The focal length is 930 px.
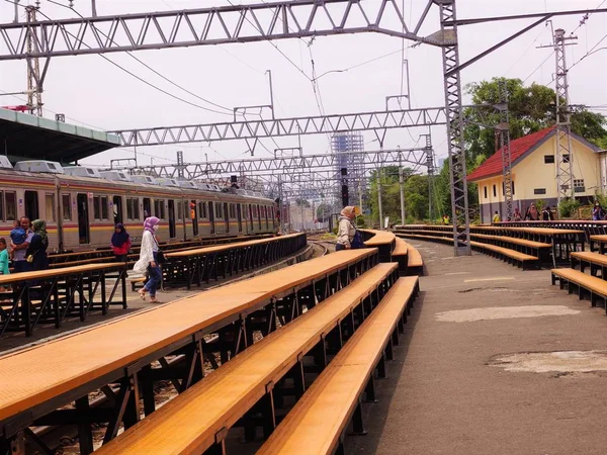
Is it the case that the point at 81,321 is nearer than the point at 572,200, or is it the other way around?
the point at 81,321

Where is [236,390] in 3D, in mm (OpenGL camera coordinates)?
(-335, -814, -4656)

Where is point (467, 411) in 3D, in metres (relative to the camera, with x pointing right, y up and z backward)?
(1.18, -1.31, -6.68)

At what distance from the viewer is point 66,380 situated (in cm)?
326

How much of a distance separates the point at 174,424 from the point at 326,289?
6.49 metres

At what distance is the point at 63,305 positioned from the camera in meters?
17.6

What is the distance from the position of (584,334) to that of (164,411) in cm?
677

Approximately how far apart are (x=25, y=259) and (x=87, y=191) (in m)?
11.5

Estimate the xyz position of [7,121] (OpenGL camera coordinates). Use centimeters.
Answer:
(-878, 314, -2773)

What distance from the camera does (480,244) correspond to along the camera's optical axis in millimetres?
30016

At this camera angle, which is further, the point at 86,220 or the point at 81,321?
the point at 86,220

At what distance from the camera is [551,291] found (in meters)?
14.8

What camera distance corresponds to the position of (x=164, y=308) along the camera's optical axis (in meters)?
6.46

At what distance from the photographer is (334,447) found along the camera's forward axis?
15.7ft

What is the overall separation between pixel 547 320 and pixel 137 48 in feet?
47.1

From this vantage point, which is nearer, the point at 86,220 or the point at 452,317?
the point at 452,317

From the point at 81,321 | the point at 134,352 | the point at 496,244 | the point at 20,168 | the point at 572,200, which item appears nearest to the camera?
the point at 134,352

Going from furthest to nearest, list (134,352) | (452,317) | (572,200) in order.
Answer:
(572,200) → (452,317) → (134,352)

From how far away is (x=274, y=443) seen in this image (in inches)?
188

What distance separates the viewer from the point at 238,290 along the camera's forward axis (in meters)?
7.64

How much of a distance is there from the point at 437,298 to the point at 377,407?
8245 millimetres

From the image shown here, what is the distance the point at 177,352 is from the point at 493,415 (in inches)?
90.9

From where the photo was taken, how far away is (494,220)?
167 ft
